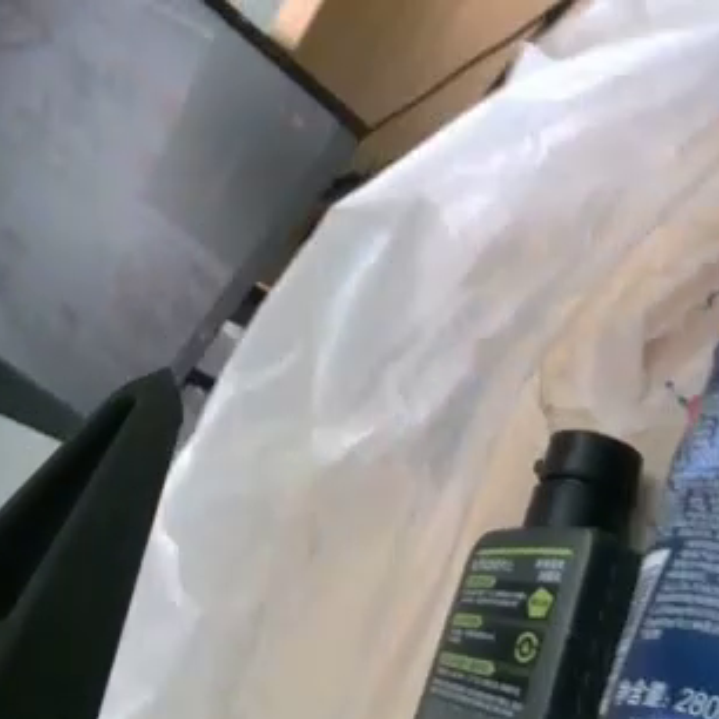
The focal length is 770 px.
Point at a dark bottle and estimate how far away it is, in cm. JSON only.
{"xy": [506, 717], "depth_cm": 19.6}
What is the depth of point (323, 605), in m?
0.250
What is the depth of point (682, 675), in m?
0.142
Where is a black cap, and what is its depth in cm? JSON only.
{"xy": [588, 468], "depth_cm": 23.2}
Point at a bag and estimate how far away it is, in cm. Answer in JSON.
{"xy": [494, 313], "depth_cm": 26.0}
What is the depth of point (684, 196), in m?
0.240
